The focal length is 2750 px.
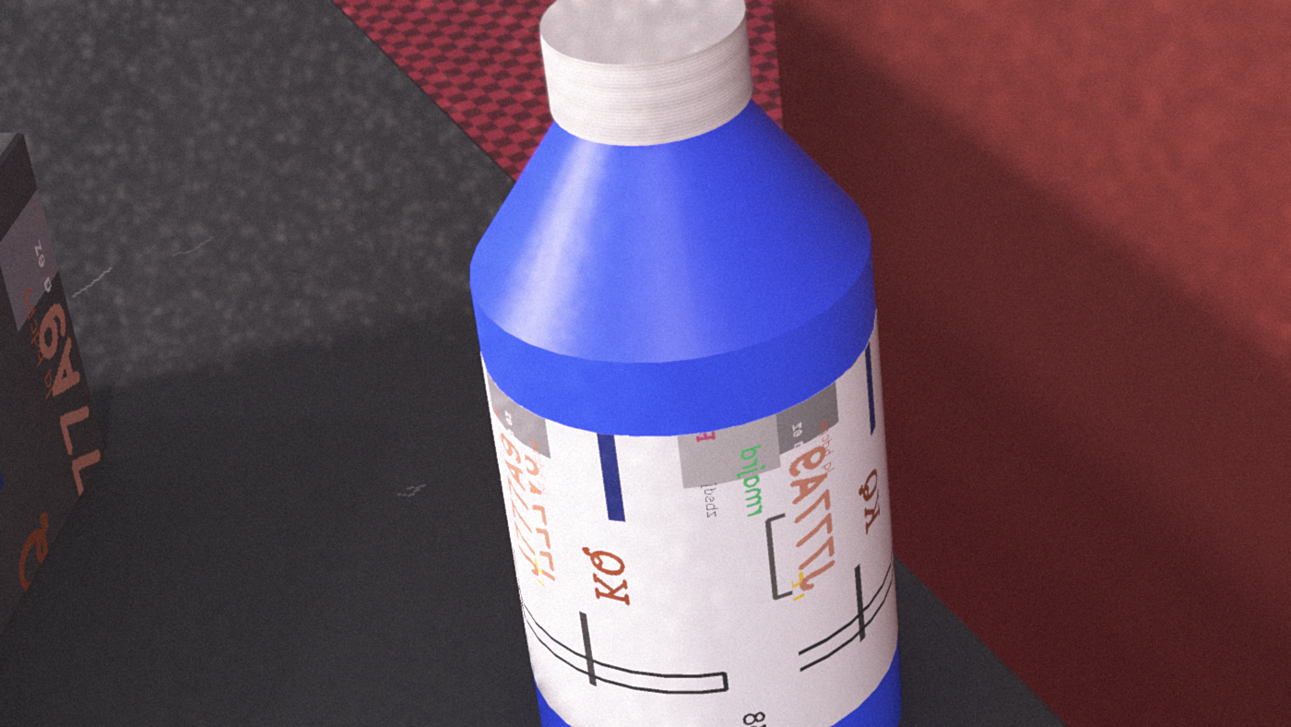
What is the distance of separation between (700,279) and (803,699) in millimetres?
77

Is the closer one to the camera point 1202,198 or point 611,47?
point 611,47

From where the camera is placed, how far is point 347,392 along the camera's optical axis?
0.564 meters

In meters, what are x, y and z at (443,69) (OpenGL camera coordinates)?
(-0.204, 0.296, -2.774)

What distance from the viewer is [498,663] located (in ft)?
1.594

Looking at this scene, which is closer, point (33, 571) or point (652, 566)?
point (652, 566)

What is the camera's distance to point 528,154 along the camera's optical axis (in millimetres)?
2606

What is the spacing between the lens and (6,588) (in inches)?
20.03

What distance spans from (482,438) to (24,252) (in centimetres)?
9.6

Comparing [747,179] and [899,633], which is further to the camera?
[899,633]

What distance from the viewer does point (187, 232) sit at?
2.058ft

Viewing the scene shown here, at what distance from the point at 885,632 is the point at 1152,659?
1.254 feet

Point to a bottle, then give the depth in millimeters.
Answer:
(687, 393), 398 millimeters

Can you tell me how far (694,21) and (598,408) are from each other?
0.189 feet

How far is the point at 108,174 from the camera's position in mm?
655

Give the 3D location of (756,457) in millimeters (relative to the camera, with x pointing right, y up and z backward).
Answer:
(16, -14, -406)

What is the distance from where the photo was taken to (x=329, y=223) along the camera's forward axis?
624 millimetres

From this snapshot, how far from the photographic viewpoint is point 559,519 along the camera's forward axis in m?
0.420
